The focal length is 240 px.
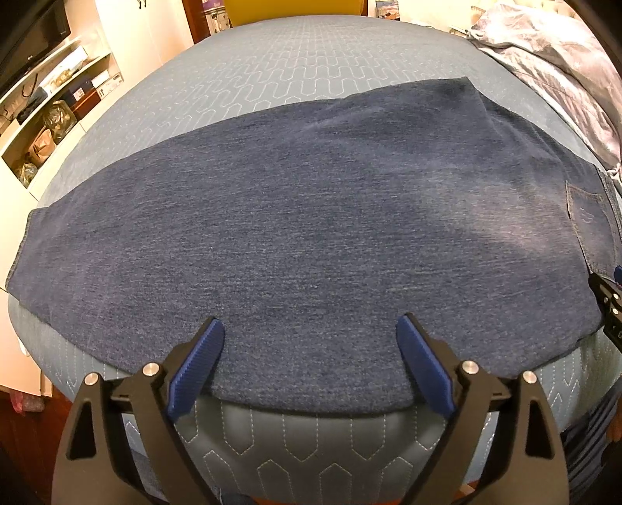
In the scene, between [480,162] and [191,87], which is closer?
[480,162]

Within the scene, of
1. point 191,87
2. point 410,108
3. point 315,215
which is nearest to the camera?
point 315,215

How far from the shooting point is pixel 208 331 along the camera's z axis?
96 millimetres

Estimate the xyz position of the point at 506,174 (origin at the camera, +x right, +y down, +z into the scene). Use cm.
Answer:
(14.9, -6.4, 13.2)

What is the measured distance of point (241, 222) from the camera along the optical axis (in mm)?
136

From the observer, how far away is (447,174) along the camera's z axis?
138 mm

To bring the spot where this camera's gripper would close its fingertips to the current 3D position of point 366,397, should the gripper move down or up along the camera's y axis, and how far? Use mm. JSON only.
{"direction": "down", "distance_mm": 25}

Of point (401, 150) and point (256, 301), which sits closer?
point (256, 301)

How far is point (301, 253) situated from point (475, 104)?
0.744ft

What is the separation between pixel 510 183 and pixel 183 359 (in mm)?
224

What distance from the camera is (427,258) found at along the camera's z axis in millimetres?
116

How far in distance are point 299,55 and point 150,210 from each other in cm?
34.2

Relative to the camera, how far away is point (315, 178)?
0.471 feet

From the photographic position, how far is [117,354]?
10.1cm

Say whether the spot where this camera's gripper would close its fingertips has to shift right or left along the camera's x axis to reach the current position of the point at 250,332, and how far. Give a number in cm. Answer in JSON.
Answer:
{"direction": "left", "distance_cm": 2.9}

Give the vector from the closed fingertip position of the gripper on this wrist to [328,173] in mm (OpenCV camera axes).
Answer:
(10, -87, 14)

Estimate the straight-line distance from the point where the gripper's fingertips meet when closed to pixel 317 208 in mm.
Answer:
63

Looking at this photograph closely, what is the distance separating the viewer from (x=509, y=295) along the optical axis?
10.1 cm

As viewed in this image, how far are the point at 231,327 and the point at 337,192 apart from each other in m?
0.095

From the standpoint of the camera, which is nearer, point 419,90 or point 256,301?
point 256,301

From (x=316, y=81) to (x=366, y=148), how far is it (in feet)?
0.487

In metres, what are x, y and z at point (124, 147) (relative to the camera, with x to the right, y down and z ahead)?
(-0.241, -0.141, 0.214)

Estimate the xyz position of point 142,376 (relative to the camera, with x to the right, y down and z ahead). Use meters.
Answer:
(-0.060, 0.042, 0.062)

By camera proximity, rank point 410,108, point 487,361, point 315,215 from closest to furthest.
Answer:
point 487,361 → point 315,215 → point 410,108

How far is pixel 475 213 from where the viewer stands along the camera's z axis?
0.123 metres

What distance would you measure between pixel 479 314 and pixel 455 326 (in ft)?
0.055

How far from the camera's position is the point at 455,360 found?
0.241ft
